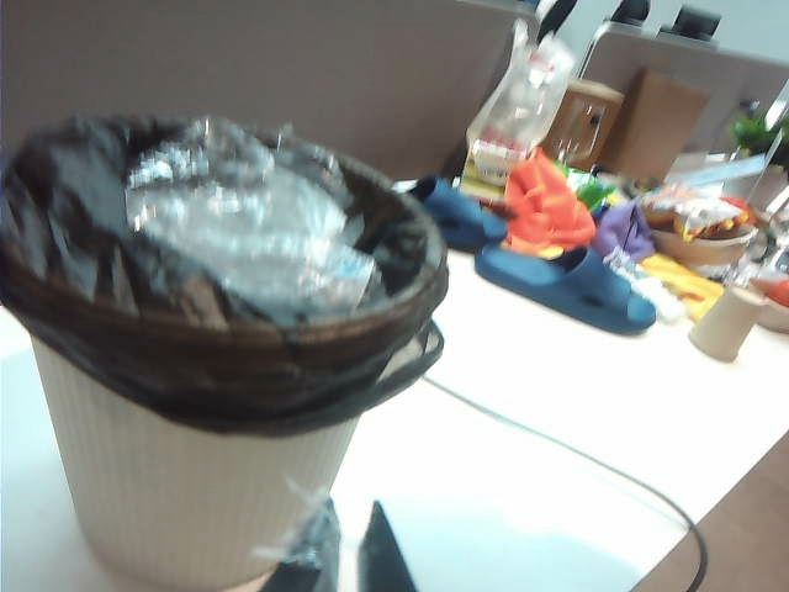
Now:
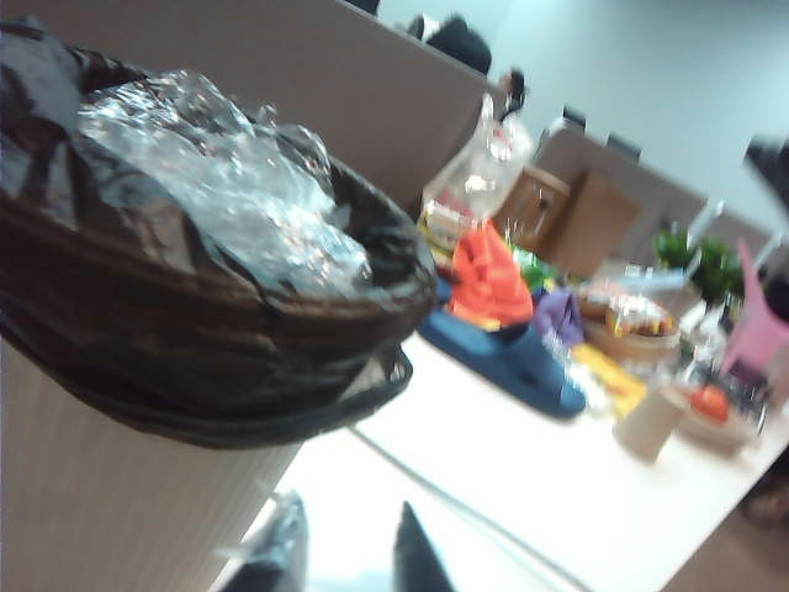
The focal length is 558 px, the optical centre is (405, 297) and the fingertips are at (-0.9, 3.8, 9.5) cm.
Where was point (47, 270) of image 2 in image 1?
[125, 345]
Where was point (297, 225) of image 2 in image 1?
[310, 256]
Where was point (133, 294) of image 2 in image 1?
[187, 352]
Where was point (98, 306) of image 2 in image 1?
[165, 364]
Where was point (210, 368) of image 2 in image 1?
[256, 389]
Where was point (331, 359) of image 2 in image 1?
[351, 365]
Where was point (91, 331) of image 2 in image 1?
[166, 380]
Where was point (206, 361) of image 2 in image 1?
[252, 386]
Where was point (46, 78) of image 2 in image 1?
[96, 186]
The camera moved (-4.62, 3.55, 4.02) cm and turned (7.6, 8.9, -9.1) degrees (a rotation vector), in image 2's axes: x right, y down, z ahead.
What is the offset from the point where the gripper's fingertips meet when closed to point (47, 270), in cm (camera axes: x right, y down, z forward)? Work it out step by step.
Match in image 1: (125, 345)
Lens distortion: small
Without the rotation = (125, 345) rotated by (-7.6, -8.9, 9.1) degrees = (-10, 371)
Parallax in y = 371 - 270 = 101 px
Pixels from centre = 371 - 297 = 74 px
Depth = (focal length * move down - pixels from centre * move ahead) / parallax = (558 * 3.55 - 74 * 4.02) / 101 = (1980.9 - 297.48) / 101 = 1683.42 / 101 = 16.7 cm
Right of the camera: about -10.6 cm
Down from the camera: about -0.8 cm
From the fingertips = (right, down, depth) - fingertips = (-10.6, -0.8, 16.7) - (-0.9, 3.8, 9.5) = (-9.7, -4.6, 7.2) cm
Between the fingers? no
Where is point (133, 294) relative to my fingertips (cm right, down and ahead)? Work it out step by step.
Match in image 1: (187, 352)
Lens distortion: small
Without the rotation = (187, 352) rotated by (-7.6, -8.9, 9.1) degrees = (62, 389)
Parallax in y = 389 - 294 = 95 px
Pixels from centre = 389 - 297 = 92 px
Depth = (focal length * move down - pixels from centre * move ahead) / parallax = (558 * 3.55 - 92 * 4.02) / 95 = (1980.9 - 369.84) / 95 = 1611.06 / 95 = 17.0 cm
Right of the camera = (x - centre x) * depth / focal length = (133 - 405) * 17.0 / 558 = -8.3 cm
Down from the camera = (y - centre y) * depth / focal length = (294 - 297) * 17.0 / 558 = -0.1 cm
From the fingertips = (right, down, depth) - fingertips = (-8.3, -0.1, 17.0) - (-0.9, 3.8, 9.5) = (-7.4, -3.9, 7.5) cm
Between the fingers? no
